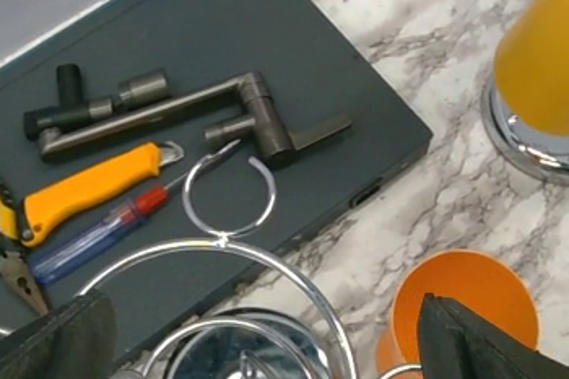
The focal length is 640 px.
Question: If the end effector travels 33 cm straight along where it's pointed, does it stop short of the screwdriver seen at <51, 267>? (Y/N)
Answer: N

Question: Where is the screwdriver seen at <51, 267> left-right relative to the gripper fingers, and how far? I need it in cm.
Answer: Estimate: 18.1 cm left.

